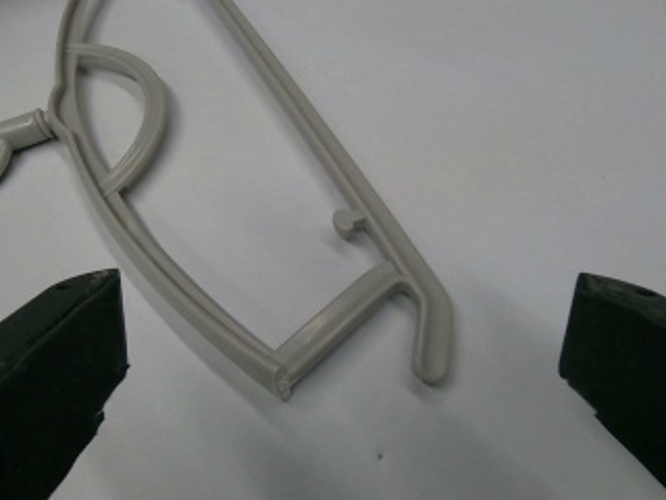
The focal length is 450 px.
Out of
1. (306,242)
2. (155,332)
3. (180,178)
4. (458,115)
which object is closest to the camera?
(155,332)

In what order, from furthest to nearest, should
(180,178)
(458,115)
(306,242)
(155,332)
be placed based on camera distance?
(458,115) → (180,178) → (306,242) → (155,332)

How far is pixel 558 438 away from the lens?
0.399 ft

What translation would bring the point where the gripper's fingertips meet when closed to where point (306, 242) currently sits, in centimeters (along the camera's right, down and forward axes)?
(-0.9, -0.9, 4.9)

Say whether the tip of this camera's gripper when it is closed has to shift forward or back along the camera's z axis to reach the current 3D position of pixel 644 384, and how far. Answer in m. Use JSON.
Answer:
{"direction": "back", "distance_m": 0.041}

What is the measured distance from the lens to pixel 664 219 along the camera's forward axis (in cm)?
16.6

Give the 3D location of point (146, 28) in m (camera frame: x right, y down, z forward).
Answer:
(-0.111, -0.132, 0.260)

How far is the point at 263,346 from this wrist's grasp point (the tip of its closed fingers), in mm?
39

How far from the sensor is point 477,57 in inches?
9.10

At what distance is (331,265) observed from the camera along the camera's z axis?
0.156 metres

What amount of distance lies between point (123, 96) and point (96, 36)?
72mm

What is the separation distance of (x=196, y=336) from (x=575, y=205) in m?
0.141

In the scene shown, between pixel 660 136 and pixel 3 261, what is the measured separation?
262mm

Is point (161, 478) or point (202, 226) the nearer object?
point (161, 478)

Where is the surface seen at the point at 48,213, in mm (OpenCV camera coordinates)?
(-114, -15, 172)

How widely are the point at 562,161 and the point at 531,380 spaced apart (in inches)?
3.76

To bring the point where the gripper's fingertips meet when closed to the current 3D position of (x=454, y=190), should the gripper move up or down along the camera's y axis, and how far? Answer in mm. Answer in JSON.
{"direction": "up", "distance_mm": 29}

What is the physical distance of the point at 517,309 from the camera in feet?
0.476

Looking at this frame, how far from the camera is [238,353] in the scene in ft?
0.429

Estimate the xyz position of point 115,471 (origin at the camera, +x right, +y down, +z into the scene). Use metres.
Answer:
(-0.058, 0.059, 0.116)

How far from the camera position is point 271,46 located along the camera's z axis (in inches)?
9.57

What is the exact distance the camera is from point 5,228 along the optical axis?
6.62 inches

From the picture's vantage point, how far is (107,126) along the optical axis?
0.204 metres

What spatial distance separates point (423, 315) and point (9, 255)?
5.97 inches

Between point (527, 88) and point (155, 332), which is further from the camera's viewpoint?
point (527, 88)

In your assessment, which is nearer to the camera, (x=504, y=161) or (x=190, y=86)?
(x=504, y=161)

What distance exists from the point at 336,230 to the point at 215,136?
7.8 centimetres
